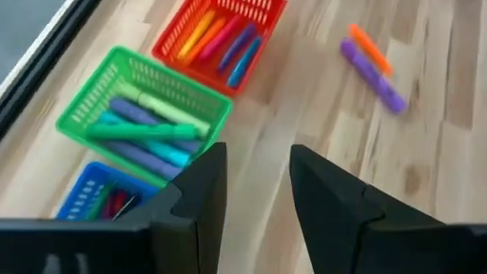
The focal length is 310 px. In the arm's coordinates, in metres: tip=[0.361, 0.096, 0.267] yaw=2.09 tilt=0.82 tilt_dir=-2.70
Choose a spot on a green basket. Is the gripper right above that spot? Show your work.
Green basket: at (126, 67)
Where the gripper would land: (228, 229)
Error right in the image ≈ -0.123 m
Error up in the image ≈ 0.175 m
Image right, in the arm's axes = (cos(yaw), sin(yaw)) = (cos(2.09), sin(2.09)) = (-0.496, 0.868)
Image up, in the arm's axes = (-sin(yaw), cos(yaw)) = (-0.868, -0.496)
Move = error right × image right + error up × image up = -0.123 × (-0.496, 0.868) + 0.175 × (-0.868, -0.496) = (-0.091, -0.194) m
Target = tip + move = (0.361, 0.096) + (-0.091, -0.194) = (0.270, -0.098) m
Distance to move = √((-0.091)² + (-0.194)²) = 0.214 m
Lined up (within 0.02 m)? 0.214 ≥ 0.02, so no
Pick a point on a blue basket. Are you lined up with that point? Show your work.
Blue basket: at (99, 174)
Where the gripper would land: (228, 229)
Error right in the image ≈ -0.133 m
Error up in the image ≈ 0.047 m
Image right, in the arm's axes = (cos(yaw), sin(yaw)) = (cos(2.09), sin(2.09)) = (-0.496, 0.868)
Image up, in the arm's axes = (-sin(yaw), cos(yaw)) = (-0.868, -0.496)
Move = error right × image right + error up × image up = -0.133 × (-0.496, 0.868) + 0.047 × (-0.868, -0.496) = (0.025, -0.139) m
Target = tip + move = (0.361, 0.096) + (0.025, -0.139) = (0.386, -0.043) m
Distance to move = √(0.025² + (-0.139)²) = 0.141 m
Lined up (within 0.02 m)? 0.141 ≥ 0.02, so no
